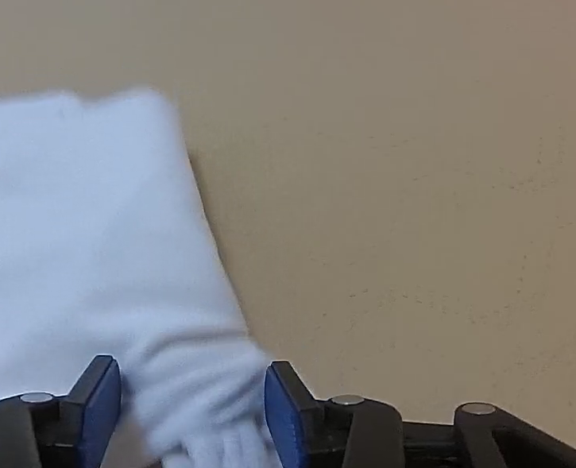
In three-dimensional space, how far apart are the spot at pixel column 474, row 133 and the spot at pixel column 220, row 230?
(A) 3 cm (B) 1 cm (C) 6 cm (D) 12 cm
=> D
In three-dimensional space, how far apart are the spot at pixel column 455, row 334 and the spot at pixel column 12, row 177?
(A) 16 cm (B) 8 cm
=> A
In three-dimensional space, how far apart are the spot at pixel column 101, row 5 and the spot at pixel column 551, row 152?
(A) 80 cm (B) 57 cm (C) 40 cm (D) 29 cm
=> D
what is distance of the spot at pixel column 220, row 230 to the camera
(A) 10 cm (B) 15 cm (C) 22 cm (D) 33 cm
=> C
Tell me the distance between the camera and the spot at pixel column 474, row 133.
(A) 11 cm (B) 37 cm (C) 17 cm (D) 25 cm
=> D
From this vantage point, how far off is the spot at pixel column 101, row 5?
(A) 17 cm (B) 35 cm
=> B
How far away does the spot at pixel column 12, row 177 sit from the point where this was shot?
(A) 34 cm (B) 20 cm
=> B
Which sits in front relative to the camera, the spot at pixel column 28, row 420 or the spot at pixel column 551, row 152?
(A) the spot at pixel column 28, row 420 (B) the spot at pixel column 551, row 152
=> A
